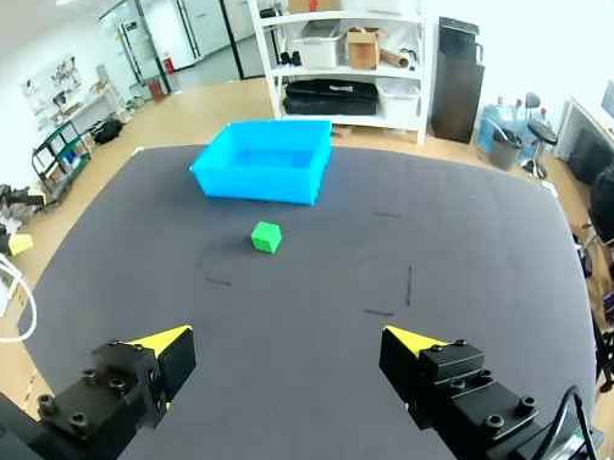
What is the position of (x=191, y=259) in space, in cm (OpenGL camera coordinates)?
(-18.5, -4.6, -38.3)

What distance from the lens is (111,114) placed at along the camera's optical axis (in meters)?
3.305

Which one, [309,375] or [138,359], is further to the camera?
[309,375]

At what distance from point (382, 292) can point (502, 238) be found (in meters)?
0.235

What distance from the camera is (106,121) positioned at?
119.69 inches

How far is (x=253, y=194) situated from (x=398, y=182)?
0.258 m

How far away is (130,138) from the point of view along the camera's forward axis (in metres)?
2.711

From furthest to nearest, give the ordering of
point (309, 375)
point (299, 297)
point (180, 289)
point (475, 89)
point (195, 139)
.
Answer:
point (195, 139), point (475, 89), point (180, 289), point (299, 297), point (309, 375)

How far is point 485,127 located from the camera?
4.898 ft

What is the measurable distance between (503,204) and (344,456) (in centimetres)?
47.3

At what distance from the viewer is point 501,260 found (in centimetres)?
31.1

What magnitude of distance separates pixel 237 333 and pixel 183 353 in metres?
0.229

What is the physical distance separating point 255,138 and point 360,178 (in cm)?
24.0

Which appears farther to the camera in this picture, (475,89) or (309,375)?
(475,89)

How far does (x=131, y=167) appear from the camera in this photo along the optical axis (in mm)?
627

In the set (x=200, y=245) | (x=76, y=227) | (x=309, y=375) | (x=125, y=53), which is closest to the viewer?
(x=309, y=375)

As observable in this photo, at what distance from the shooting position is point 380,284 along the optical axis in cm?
31.9

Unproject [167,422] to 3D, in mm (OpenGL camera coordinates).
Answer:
(-170, -237, -218)

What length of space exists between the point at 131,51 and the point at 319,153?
5052 mm

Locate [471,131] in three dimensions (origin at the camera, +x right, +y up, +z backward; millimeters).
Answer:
(1266, 770, -1587)

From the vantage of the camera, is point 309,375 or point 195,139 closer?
point 309,375

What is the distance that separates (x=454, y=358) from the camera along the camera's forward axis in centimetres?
6.8

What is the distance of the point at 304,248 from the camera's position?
37.2cm
